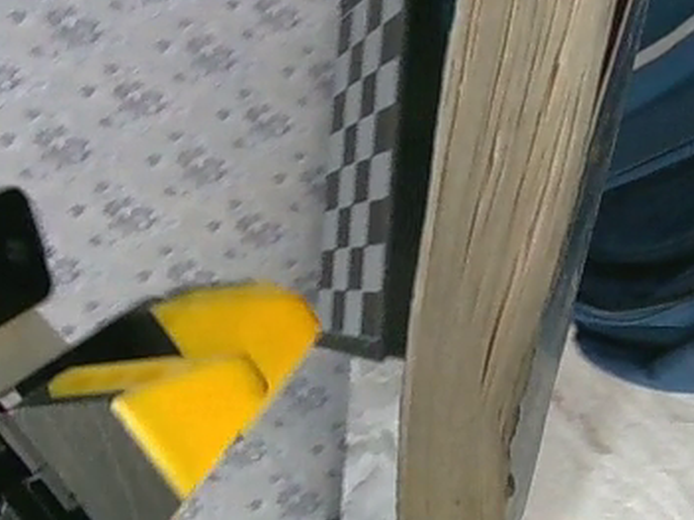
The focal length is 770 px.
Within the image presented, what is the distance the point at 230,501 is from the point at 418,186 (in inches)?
15.54

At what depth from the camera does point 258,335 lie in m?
0.281

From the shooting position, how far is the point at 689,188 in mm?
318

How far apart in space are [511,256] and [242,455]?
2.575ft

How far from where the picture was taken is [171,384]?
221mm

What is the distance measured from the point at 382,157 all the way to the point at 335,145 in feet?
0.417

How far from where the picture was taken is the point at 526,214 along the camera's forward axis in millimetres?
66

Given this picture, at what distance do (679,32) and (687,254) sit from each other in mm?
92

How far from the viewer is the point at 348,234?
729mm

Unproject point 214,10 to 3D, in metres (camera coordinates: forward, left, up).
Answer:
(0.818, 0.133, 0.254)

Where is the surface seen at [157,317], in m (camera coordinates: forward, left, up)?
(0.291, 0.069, -0.021)

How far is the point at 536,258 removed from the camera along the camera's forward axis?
66 mm

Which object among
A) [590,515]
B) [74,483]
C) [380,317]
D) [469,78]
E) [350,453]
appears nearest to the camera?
[469,78]

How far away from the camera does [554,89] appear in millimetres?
66

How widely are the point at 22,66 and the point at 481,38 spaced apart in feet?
2.544

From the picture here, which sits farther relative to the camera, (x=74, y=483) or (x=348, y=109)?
(x=348, y=109)

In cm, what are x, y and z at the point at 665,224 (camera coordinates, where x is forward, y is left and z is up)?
(32.8, -14.0, 1.6)

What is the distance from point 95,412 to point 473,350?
0.176 meters

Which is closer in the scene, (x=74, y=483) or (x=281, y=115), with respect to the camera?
(x=74, y=483)

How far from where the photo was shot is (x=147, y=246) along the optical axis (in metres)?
0.786

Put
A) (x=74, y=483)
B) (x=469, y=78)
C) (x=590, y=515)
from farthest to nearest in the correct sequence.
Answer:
(x=590, y=515), (x=74, y=483), (x=469, y=78)

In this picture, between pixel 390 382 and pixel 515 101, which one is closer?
pixel 515 101

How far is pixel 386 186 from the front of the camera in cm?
65.6
